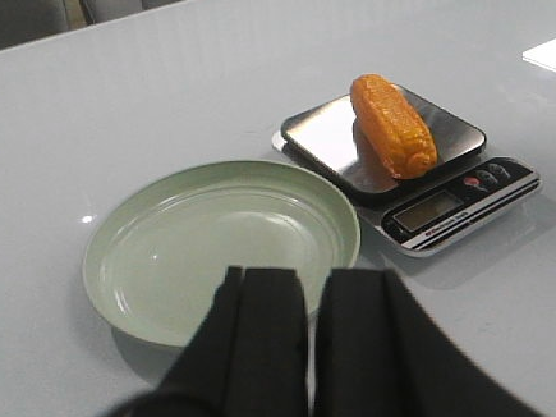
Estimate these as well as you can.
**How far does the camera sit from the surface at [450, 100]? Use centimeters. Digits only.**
64.1

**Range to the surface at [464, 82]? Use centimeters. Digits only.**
66.8

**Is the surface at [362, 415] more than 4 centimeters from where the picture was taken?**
Yes.

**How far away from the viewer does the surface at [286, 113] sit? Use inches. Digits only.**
25.5

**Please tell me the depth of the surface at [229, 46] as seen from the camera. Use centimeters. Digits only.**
79.2

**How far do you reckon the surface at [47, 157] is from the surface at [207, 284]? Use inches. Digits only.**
10.3

